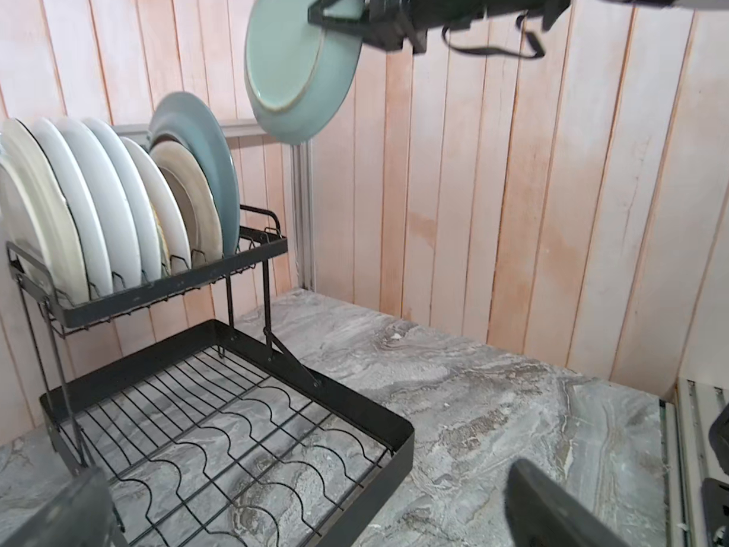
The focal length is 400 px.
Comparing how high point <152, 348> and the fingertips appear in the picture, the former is higher.
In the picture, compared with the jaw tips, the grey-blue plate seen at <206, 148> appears higher.
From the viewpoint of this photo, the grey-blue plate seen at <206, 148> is 438 millimeters away.
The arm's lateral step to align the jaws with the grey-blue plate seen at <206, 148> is 105 millimeters to the left.
